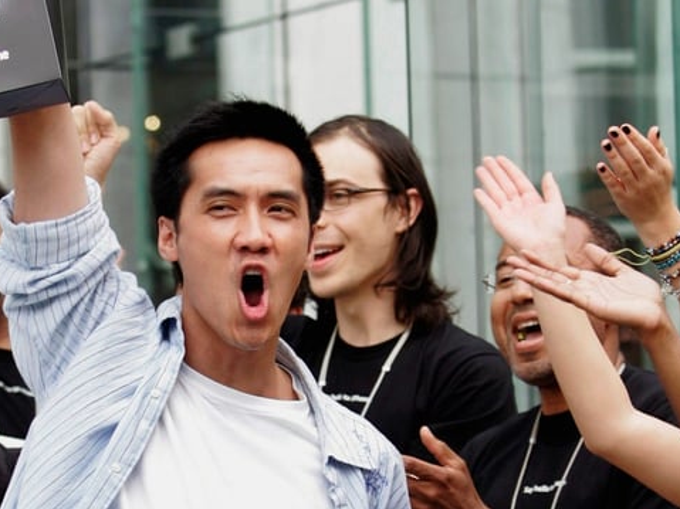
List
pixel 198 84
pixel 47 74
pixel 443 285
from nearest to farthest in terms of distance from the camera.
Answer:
pixel 47 74 < pixel 443 285 < pixel 198 84

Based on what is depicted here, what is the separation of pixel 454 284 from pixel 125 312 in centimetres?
213

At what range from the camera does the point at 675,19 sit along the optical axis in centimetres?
431

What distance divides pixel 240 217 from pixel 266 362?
0.76 feet

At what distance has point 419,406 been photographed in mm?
3883

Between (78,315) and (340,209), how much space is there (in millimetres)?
1326

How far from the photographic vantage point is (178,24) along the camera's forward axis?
7900mm

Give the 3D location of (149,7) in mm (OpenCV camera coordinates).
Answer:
(-804, -1046, 7980)

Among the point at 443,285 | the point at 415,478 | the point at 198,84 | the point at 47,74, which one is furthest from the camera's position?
the point at 198,84

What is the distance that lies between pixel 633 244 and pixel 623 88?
41cm

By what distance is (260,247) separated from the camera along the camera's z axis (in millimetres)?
2880

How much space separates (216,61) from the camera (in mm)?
7705

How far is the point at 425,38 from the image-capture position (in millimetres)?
4976

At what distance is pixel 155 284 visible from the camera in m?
7.71

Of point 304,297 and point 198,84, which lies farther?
point 198,84

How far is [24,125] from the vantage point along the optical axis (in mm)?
2836

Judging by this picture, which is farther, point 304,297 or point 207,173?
point 304,297

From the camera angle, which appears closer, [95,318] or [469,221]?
[95,318]

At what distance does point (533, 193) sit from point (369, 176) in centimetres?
97

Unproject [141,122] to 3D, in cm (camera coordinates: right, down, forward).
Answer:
(-83, -55, 785)

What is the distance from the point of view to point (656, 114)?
15.7 ft

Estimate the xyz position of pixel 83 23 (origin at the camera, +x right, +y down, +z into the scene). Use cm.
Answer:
(-112, -101, 818)

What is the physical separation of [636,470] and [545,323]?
30 cm
